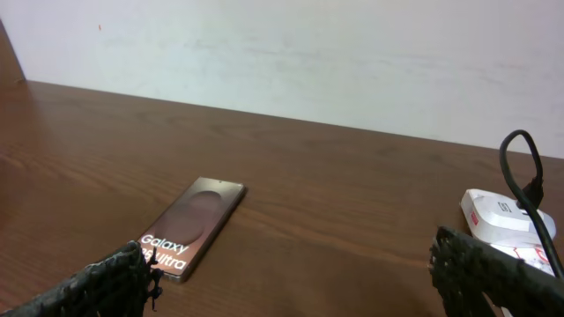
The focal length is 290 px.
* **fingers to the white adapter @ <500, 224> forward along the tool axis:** 16.3 centimetres
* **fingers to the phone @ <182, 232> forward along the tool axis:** 19.3 centimetres
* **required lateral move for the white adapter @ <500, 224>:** right
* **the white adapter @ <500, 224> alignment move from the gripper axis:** right: 22.3 centimetres, then down: 11.0 centimetres
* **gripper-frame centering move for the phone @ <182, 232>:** left: 11.4 centimetres, then down: 14.7 centimetres
